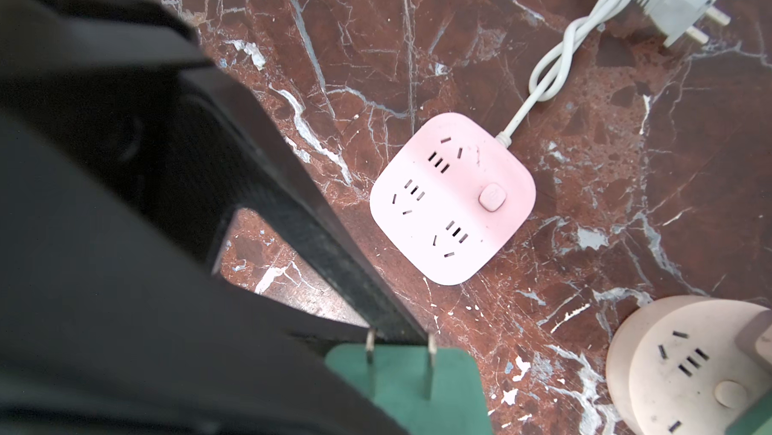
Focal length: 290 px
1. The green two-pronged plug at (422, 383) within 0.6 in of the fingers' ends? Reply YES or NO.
NO.
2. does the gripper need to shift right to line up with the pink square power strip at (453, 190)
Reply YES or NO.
YES.
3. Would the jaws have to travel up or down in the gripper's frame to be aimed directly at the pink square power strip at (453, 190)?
Up.
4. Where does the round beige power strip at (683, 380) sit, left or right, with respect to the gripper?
Right.
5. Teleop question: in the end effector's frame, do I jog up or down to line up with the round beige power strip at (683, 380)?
Down.
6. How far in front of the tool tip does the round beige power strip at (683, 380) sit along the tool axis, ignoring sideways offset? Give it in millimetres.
~57 mm.
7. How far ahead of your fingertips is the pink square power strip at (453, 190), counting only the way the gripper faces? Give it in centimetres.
~14 cm.
